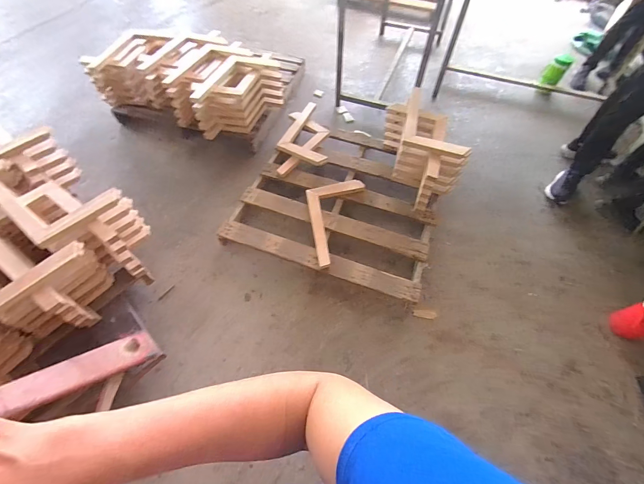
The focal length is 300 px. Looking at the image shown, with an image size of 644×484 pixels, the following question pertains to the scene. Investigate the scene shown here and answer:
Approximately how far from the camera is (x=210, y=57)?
169.2 centimetres

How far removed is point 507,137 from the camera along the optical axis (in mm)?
1708

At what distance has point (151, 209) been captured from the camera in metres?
1.577

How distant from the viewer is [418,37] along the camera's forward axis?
2145mm

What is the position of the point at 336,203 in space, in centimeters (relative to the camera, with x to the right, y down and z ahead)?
(7.5, -19.8, 151.1)

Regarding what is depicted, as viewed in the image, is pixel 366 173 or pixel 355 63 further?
pixel 355 63

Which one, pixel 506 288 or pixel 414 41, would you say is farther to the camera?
pixel 414 41

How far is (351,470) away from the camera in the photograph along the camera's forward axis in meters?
0.187

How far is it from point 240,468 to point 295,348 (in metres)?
0.437

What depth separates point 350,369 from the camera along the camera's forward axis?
3.967 ft

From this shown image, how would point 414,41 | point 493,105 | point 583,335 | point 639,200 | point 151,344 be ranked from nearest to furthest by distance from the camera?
1. point 151,344
2. point 583,335
3. point 639,200
4. point 493,105
5. point 414,41

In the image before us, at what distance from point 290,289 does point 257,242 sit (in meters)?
0.285

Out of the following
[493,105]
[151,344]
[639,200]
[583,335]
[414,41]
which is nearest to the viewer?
[151,344]

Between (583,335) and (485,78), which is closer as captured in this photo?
(583,335)

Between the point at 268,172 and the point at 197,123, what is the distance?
499 millimetres

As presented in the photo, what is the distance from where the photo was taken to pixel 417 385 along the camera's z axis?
121.6 cm

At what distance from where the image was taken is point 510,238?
4.781 ft

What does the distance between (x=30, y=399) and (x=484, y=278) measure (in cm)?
163.7

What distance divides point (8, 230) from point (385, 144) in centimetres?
167.4

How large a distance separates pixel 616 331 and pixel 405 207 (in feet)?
3.202

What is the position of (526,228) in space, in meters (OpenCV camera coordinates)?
(1.035, -0.068, 1.503)

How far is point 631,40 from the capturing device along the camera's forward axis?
149.8 centimetres

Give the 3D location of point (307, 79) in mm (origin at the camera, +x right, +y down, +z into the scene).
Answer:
(-104, -1174, 2153)
